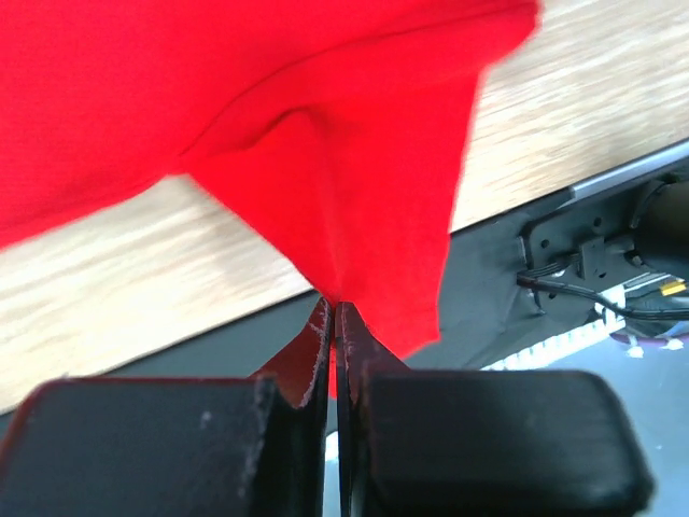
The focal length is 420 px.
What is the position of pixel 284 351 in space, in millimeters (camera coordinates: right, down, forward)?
(-14, 21, 99)

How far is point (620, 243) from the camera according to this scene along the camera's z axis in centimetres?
28.6

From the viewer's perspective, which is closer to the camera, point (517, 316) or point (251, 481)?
point (251, 481)

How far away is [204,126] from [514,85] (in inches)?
7.01

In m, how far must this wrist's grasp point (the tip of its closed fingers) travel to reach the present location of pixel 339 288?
0.106

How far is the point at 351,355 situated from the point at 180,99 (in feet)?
0.580

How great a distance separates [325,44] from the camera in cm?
21.6

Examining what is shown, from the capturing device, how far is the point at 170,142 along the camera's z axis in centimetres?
21.7

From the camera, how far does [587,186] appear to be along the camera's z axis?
0.914ft

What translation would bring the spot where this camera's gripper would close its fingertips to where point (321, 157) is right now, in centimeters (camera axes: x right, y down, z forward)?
(-1.0, -7.5, 8.3)

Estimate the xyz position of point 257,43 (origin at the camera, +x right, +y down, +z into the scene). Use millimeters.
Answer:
(-44, -109, 210)

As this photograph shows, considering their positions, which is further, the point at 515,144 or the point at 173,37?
the point at 515,144

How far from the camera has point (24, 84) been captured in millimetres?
197

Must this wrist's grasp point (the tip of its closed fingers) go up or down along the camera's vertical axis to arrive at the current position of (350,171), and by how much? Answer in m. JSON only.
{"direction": "up", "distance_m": 0.069}

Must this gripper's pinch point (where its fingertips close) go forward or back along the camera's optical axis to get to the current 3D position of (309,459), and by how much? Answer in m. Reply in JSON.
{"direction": "back", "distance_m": 0.094}

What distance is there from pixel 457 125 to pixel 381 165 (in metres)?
0.050

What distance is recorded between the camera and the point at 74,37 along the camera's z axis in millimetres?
195

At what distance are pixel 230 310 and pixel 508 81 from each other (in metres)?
0.213

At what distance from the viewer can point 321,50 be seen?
21.6 centimetres

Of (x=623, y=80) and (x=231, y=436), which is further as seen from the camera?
(x=623, y=80)

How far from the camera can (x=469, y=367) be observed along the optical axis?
307 millimetres

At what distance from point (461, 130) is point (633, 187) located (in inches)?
5.11

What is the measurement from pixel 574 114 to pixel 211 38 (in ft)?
0.711

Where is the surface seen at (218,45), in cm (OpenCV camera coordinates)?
(-6.3, -10.6, 20.7)

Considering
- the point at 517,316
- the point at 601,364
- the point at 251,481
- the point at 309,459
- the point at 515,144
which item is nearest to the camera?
the point at 251,481

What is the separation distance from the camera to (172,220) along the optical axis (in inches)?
9.14

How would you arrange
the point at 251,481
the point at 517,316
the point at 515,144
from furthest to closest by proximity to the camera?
1. the point at 517,316
2. the point at 515,144
3. the point at 251,481
